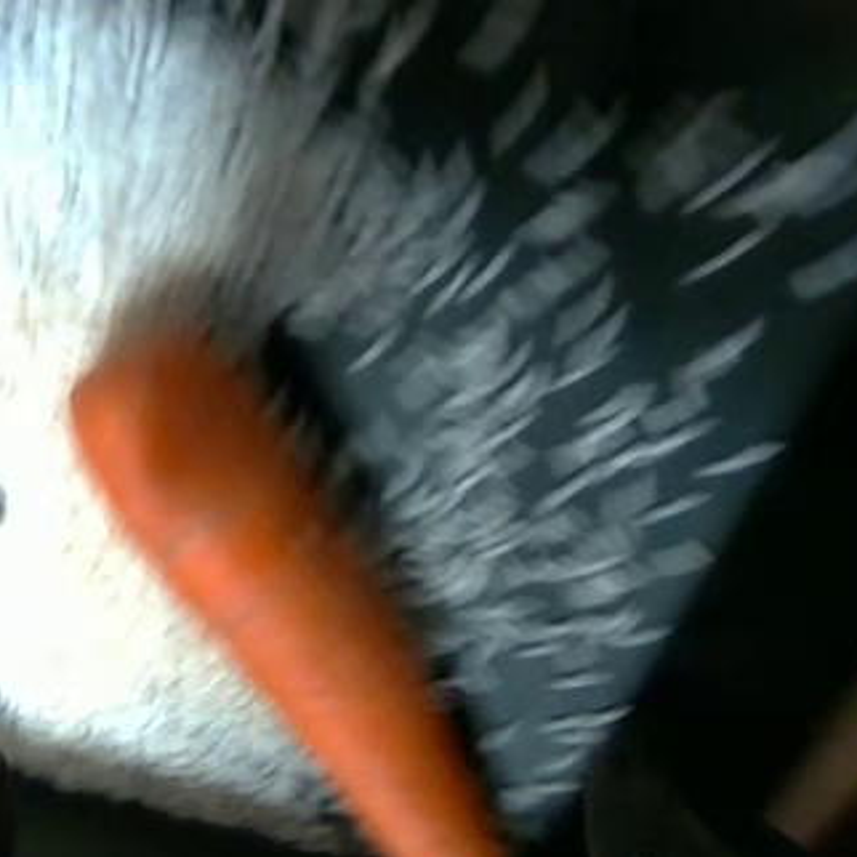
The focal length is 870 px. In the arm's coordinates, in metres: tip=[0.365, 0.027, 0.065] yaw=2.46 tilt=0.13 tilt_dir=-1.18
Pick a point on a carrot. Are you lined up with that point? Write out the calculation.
Carrot: pixel (192, 464)
Where the gripper would land: (336, 549)
Error right in the image ≈ -0.022 m
Error up in the image ≈ 0.018 m
Image right, in the arm's axes = (cos(yaw), sin(yaw)) = (cos(2.46), sin(2.46)) = (-0.777, 0.630)
Image up, in the arm's axes = (-sin(yaw), cos(yaw)) = (-0.630, -0.777)
Move = error right · image right + error up · image up = -0.022 · (-0.777, 0.630) + 0.018 · (-0.630, -0.777) = (0.006, -0.028) m
New position = tip + move = (0.365, 0.027) + (0.006, -0.028) = (0.371, -0.001) m
Distance to move = √(0.006² + (-0.028)²) = 0.029 m
Lined up (within 0.02 m)? 0.029 ≥ 0.02, so no
